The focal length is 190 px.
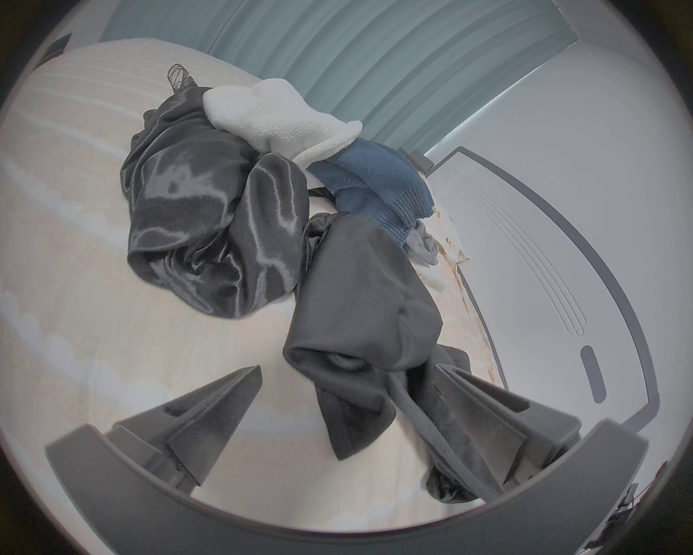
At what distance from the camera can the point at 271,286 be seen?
114mm

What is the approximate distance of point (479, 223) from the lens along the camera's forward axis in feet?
2.121

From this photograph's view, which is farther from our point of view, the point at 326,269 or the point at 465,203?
the point at 465,203

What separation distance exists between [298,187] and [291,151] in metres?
0.068

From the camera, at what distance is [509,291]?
1.555 feet

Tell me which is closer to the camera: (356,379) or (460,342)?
(356,379)

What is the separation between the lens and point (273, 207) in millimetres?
110

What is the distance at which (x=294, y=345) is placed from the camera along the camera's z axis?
0.105 m

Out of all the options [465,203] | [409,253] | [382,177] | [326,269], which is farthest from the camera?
[465,203]

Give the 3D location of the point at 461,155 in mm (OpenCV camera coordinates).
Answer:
(666, -703, 851)

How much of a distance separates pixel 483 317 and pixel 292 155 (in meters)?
0.659

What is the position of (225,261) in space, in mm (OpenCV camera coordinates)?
(-76, -10, 106)

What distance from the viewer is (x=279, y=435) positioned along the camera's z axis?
0.270 ft

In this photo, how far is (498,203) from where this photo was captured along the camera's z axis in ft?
1.956

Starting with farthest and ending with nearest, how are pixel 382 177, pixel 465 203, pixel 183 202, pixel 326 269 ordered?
1. pixel 465 203
2. pixel 382 177
3. pixel 326 269
4. pixel 183 202

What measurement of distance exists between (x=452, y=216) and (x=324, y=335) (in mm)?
885

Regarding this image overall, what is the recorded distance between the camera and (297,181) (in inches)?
4.77

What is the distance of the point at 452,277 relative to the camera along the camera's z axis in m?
0.582

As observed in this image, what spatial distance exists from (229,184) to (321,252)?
0.260ft

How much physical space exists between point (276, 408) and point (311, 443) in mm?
32

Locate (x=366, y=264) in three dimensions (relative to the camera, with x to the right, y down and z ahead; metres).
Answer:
(0.017, -0.011, 0.154)

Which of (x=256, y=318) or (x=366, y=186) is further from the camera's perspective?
(x=366, y=186)

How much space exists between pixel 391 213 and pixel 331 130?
0.146 meters
